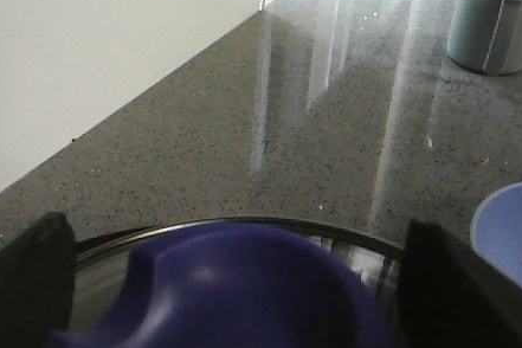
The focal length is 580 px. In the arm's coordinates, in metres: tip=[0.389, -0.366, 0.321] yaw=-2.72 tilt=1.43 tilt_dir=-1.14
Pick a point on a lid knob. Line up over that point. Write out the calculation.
Lid knob: at (220, 316)
Spot straight below the gripper: (241, 260)
Error right in the picture ≈ -0.003 m
Error up in the picture ≈ -0.010 m
Picture right, in the arm's axes = (cos(yaw), sin(yaw)) = (cos(-2.72), sin(-2.72)) = (-0.912, -0.409)
Picture up, in the arm's axes = (-sin(yaw), cos(yaw)) = (0.409, -0.912)
Move = error right * picture right + error up * picture up = -0.003 * (-0.912, -0.409) + (-0.010) * (0.409, -0.912) = (-0.001, 0.010) m
Target = tip + move = (0.389, -0.366) + (-0.001, 0.010) = (0.388, -0.356) m
Length of the move = sqrt((-0.001)^2 + 0.010^2) = 0.010 m
Lined up before the move (within 0.02 m)? 0.010 < 0.02, so yes
